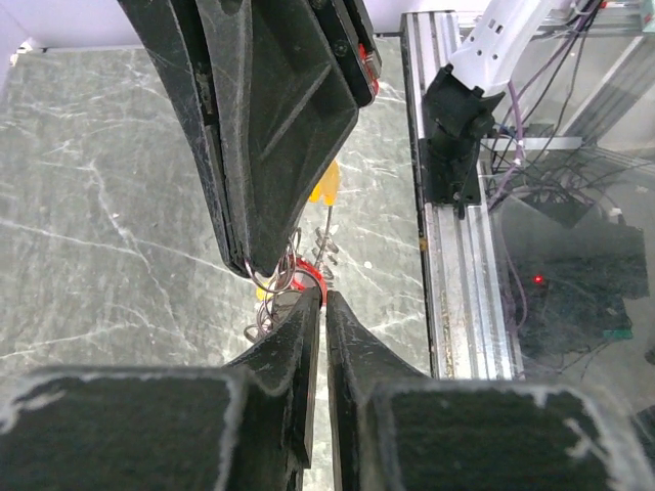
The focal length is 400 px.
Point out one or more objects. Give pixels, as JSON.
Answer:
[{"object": "red-headed key", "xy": [307, 274]}]

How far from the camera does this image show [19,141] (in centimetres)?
66.4

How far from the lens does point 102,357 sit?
1.726ft

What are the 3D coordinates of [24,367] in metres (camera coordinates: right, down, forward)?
(-0.403, 0.159, 0.527)

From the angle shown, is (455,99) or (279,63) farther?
(455,99)

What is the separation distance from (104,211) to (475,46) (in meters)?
0.555

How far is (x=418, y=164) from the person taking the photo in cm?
60.7

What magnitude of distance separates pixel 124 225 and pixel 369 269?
370 millimetres

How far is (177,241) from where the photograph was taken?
0.581 m

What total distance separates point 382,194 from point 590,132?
0.477 meters

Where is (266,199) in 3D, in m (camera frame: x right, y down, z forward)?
(-0.019, -0.015, 0.128)

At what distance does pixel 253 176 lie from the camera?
0.405 ft

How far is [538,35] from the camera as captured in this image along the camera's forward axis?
69.3 centimetres

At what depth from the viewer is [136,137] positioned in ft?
2.146

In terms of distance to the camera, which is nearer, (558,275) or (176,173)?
(558,275)

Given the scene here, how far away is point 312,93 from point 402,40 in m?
0.647

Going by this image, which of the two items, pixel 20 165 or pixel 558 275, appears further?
pixel 20 165

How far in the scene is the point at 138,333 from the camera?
0.535m
